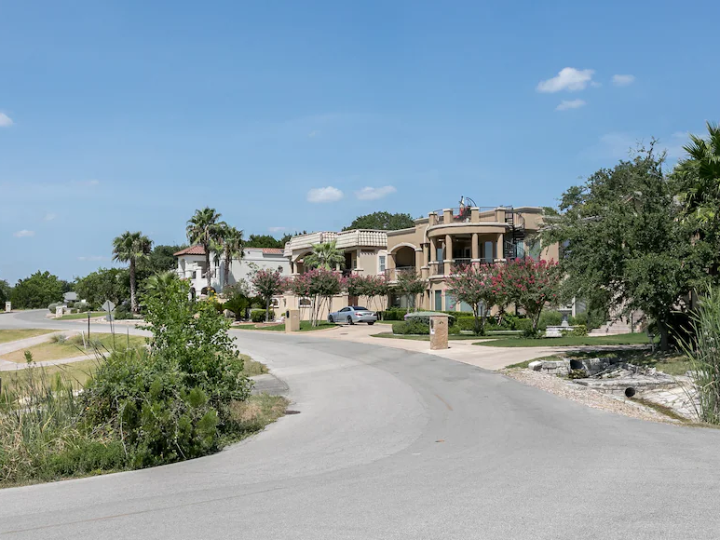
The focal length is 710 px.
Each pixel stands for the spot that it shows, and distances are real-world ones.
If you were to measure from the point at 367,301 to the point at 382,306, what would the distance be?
1567 millimetres

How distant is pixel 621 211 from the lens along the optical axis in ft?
76.6

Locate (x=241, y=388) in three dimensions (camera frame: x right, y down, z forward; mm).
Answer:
(-2332, 2338, 13991)

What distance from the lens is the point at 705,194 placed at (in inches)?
950

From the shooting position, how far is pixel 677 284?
21730mm

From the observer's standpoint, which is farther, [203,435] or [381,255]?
[381,255]

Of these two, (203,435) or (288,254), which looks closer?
(203,435)

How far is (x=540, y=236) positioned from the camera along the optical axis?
26.1m

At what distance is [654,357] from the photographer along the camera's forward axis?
24001mm

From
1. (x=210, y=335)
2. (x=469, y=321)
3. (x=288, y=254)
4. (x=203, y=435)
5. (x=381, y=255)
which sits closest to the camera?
(x=203, y=435)

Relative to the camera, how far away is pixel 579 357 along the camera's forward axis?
973 inches

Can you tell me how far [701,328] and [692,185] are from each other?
9.09 meters

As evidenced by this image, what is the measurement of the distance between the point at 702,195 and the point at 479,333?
15.3 meters

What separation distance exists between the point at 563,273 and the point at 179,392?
1776 centimetres

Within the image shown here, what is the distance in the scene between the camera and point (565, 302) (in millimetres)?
24487

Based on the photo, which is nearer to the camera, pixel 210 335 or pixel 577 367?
pixel 210 335

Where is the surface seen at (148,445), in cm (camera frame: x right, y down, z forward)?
(-340, 282, 1140)

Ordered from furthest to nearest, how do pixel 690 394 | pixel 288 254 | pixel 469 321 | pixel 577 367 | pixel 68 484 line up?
1. pixel 288 254
2. pixel 469 321
3. pixel 577 367
4. pixel 690 394
5. pixel 68 484

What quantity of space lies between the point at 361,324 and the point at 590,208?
2815cm

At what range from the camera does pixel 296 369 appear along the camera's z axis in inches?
1010

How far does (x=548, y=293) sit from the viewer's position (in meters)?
33.7

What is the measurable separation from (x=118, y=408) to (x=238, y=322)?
164 ft

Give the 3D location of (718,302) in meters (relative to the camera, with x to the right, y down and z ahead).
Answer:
(8.16, 0.73, 16.42)
